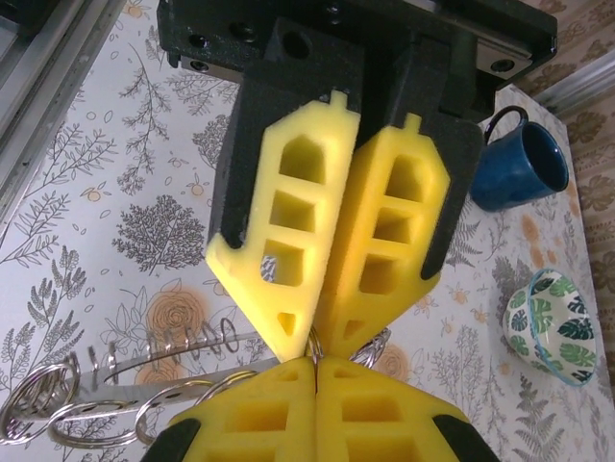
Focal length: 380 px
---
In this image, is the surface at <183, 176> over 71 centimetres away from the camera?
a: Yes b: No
b
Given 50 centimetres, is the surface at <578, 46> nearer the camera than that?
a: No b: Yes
a
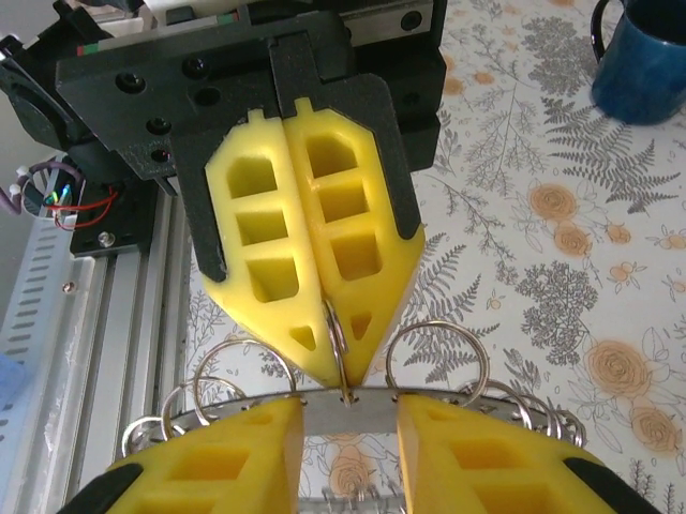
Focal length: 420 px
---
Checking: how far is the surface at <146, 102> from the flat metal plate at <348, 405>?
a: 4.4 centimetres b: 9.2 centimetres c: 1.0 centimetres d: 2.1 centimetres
b
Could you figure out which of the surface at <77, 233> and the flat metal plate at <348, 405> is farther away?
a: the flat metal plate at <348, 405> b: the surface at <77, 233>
b
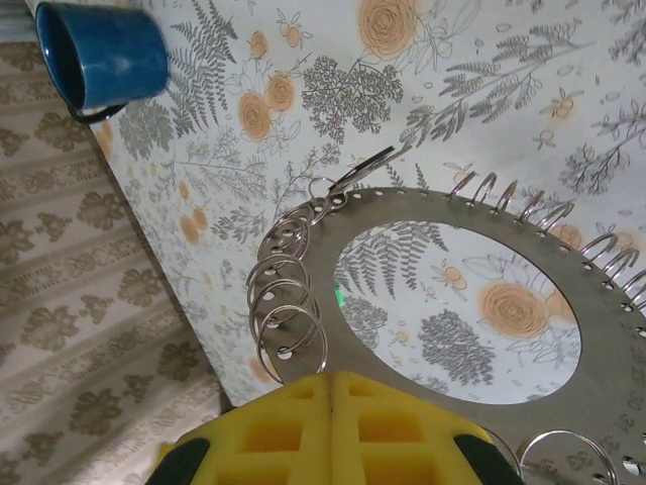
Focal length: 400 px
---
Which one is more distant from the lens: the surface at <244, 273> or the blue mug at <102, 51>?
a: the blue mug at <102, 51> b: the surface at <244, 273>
b
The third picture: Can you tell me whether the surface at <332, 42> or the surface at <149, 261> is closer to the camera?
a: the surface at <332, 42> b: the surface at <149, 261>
a
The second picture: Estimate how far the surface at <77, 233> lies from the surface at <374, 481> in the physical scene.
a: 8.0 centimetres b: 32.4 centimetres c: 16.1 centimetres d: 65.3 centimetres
b
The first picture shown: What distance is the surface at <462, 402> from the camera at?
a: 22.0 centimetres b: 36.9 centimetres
b
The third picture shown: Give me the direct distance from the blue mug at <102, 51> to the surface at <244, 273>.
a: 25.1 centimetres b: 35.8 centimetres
a
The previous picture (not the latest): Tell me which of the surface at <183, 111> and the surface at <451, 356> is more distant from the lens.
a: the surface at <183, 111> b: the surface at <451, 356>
b
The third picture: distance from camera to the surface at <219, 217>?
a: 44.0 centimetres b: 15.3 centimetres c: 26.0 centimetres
a
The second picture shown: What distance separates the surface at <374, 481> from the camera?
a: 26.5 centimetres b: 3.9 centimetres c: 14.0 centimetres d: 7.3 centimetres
a
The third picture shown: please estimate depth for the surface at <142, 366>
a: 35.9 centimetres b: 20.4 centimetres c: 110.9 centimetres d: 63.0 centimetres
d
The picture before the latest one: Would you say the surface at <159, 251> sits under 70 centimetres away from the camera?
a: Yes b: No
a
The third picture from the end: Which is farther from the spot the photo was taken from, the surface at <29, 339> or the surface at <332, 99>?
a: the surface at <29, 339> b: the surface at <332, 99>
a
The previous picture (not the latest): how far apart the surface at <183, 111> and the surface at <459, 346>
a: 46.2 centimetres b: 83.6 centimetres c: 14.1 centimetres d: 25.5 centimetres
d
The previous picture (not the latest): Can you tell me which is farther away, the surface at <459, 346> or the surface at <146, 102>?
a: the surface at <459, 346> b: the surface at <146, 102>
a
